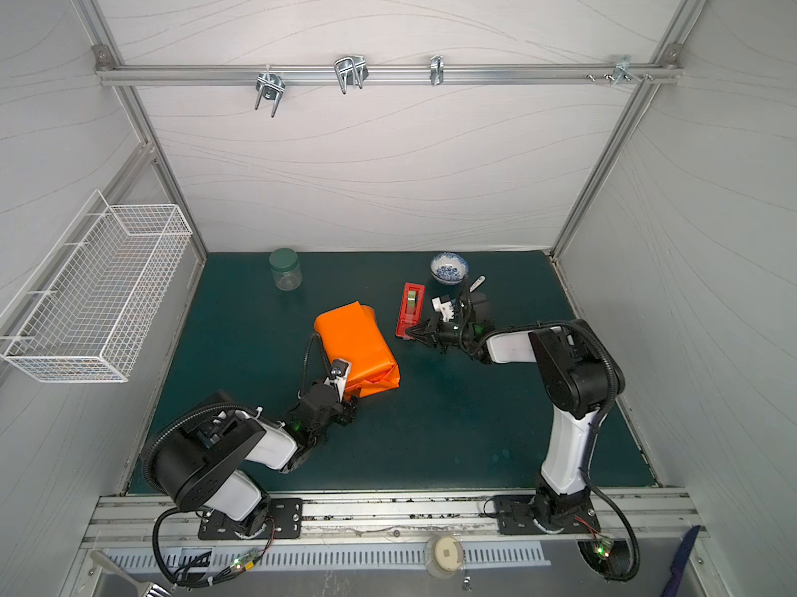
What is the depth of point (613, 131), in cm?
95.9
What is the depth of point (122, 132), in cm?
89.3
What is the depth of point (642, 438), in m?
0.910
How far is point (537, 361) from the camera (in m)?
0.596
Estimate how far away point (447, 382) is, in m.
0.958
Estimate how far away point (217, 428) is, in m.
0.518
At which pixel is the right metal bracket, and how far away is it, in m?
(622, 70), 0.786 m
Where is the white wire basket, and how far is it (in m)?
(95, 309), 0.704 m
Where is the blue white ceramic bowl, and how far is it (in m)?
(447, 268), 1.183 m
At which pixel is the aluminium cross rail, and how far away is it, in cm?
(106, 74), 78.7 cm
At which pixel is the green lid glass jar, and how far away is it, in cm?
(284, 262), 107.7 cm
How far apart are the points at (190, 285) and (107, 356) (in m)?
0.682
